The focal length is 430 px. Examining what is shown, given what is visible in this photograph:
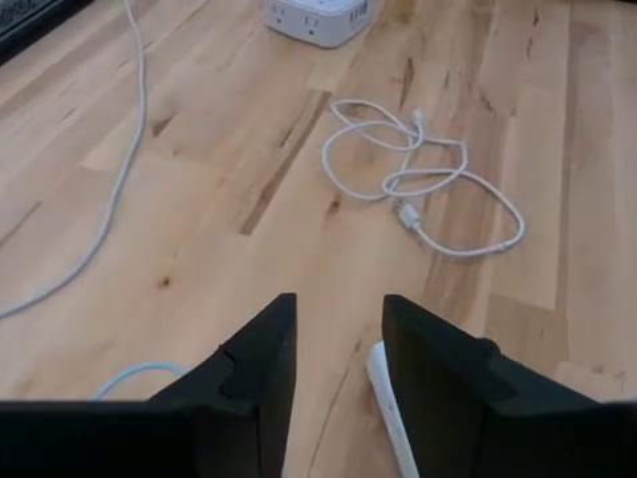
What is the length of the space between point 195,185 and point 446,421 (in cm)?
32.0

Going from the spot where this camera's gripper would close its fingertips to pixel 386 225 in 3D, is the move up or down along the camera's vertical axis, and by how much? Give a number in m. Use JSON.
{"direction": "up", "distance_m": 0.031}

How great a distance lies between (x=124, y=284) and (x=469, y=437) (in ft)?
0.928

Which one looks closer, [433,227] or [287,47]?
[433,227]

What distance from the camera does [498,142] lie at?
39.7 centimetres

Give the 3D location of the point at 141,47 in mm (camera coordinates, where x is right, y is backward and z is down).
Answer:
(-203, -483, -219)

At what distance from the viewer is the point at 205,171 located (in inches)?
14.41

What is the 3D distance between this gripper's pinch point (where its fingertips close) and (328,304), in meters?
0.186

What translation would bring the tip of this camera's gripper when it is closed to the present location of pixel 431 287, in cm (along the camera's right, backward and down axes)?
(7.3, -19.5, 1.4)

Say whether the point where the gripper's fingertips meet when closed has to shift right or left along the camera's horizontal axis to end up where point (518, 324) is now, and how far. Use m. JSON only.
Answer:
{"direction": "right", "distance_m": 0.127}

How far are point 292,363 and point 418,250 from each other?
245 mm

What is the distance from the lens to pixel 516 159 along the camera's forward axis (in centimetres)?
38.5

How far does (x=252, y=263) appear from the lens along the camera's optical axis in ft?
1.025

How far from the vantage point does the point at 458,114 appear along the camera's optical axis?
42.0 centimetres

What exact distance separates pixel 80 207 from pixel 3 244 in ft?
0.199

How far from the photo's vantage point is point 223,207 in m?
0.343

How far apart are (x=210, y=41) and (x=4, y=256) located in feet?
1.052

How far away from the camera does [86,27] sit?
0.507 m

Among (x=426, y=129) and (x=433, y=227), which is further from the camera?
(x=426, y=129)

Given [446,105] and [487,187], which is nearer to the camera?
[487,187]

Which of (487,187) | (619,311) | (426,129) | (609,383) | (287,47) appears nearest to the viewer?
(609,383)

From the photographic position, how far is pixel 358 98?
1.417 ft

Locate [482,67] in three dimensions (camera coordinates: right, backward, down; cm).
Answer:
(17.6, -47.0, -18.5)

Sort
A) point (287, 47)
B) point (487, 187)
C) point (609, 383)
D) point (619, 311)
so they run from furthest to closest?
point (287, 47) → point (487, 187) → point (619, 311) → point (609, 383)

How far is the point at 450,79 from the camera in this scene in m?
0.455

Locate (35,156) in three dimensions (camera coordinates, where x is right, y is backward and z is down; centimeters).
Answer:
(-25.4, -37.3, -7.4)

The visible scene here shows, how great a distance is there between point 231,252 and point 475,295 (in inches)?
6.95
